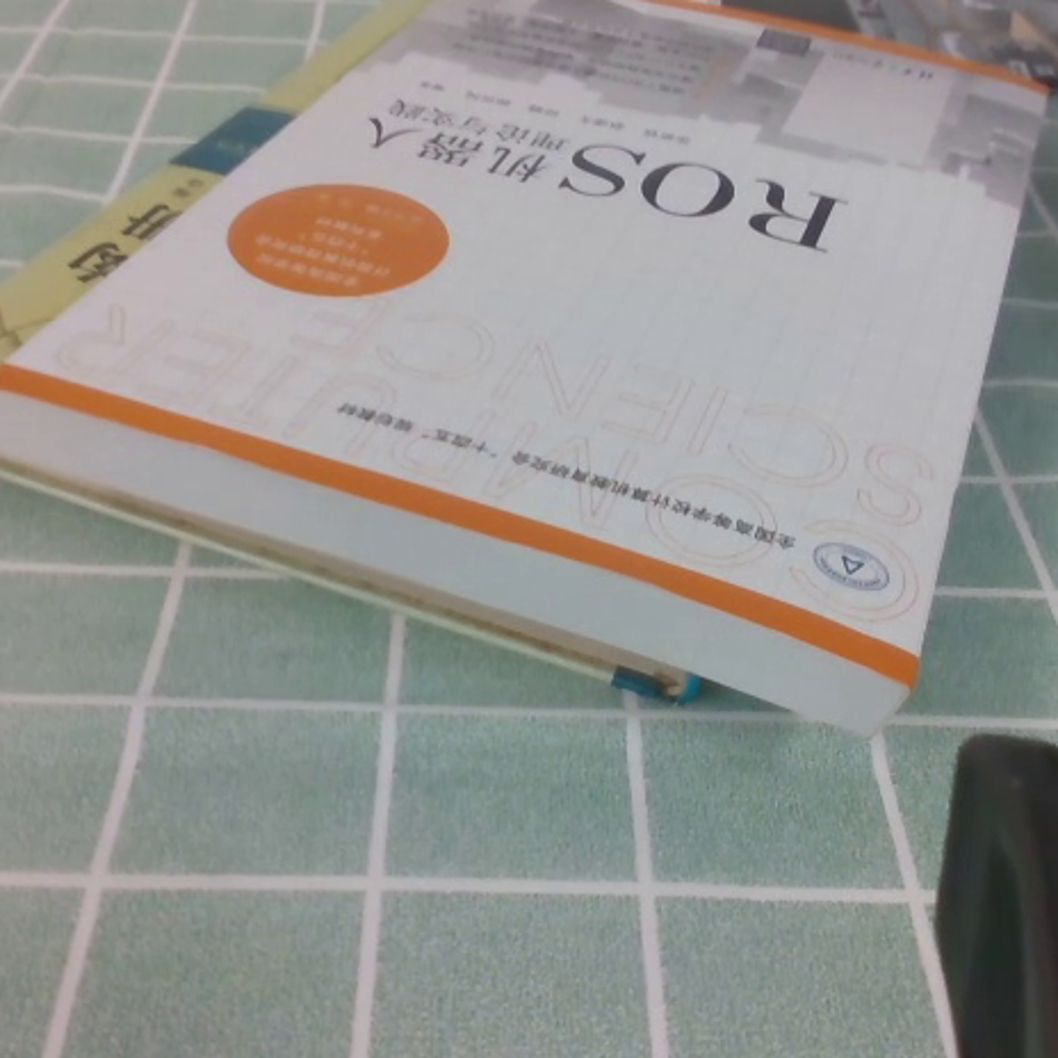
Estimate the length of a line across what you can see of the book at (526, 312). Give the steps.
True size ≈ 22.1 cm
Edge pixels: (102, 216), (969, 413)
Size in the image = √((969 − 102)² + (413 − 216)²) = 889 px
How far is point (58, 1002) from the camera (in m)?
0.224
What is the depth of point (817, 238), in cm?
34.7
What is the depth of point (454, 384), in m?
0.291
